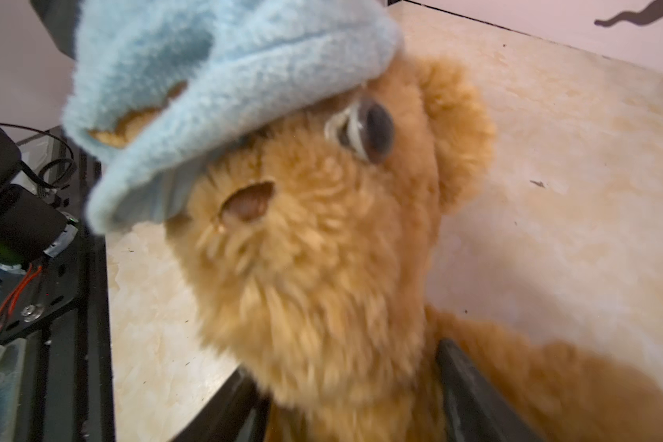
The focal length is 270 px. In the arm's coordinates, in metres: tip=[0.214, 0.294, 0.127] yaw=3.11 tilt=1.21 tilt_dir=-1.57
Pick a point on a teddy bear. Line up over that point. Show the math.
Teddy bear: pixel (302, 235)
Where the gripper would land: (368, 405)
Error right in the picture ≈ -0.004 m
Error up in the picture ≈ 0.006 m
Picture right, in the arm's axes = (cos(yaw), sin(yaw)) = (cos(3.11), sin(3.11)) = (-1.000, 0.032)
Picture up, in the arm's axes = (-sin(yaw), cos(yaw)) = (-0.032, -1.000)
Move = error right × picture right + error up × picture up = -0.004 × (-1.000, 0.032) + 0.006 × (-0.032, -1.000) = (0.004, -0.006) m
Target = tip + move = (0.214, 0.294) + (0.004, -0.006) = (0.218, 0.288) m
Distance to move = √(0.004² + (-0.006)²) = 0.007 m
Lined up before the move (within 0.02 m)? 0.007 < 0.02, so yes
